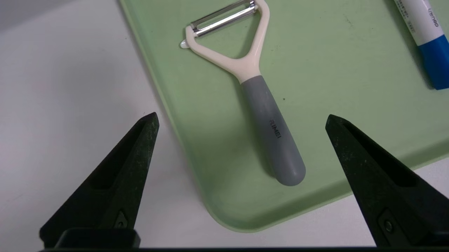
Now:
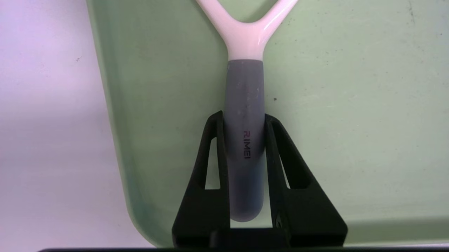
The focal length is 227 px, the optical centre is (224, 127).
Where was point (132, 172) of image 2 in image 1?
[200, 183]
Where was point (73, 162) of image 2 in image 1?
[156, 189]
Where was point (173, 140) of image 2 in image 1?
[222, 151]
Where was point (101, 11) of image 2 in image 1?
[159, 84]
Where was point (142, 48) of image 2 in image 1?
[189, 98]
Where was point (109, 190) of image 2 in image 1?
[185, 203]
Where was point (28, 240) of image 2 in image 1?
out of view
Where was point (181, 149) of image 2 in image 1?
[229, 156]
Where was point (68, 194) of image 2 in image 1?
[156, 216]
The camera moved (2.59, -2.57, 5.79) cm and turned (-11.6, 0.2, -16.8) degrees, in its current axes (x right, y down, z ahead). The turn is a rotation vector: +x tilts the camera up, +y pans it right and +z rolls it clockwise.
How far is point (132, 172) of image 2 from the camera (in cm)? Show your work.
In image 1: (200, 183)
Lens distortion: small
Corrected for the turn = (200, 183) rotated by (11.6, -0.2, 16.8) degrees = (192, 127)
Parallax in x = 192 - 132 = 60 px
Pixels from centre = 192 - 224 = -32 px
Depth = (focal length · move right - pixels from centre · move ahead) / parallax = (227 · 2.59 - (-32) · 5.79) / 60 = (587.93 - (-185.28)) / 60 = 773.21 / 60 = 12.9 cm
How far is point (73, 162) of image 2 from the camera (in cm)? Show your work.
In image 1: (156, 189)
Lens distortion: small
Corrected for the turn = (156, 189) rotated by (11.6, -0.2, 16.8) degrees = (149, 121)
Parallax in x = 149 - 73 = 76 px
Pixels from centre = 149 - 224 = -75 px
Depth = (focal length · move right - pixels from centre · move ahead) / parallax = (227 · 2.59 - (-75) · 5.79) / 76 = (587.93 - (-434.25)) / 76 = 1022.18 / 76 = 13.4 cm
